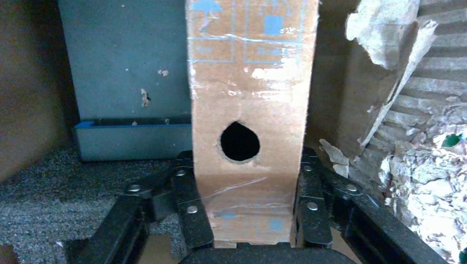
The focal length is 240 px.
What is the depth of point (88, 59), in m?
0.220
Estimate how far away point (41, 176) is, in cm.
21.8
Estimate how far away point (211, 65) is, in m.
0.095
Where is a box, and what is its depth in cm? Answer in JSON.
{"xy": [251, 36], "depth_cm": 9.1}
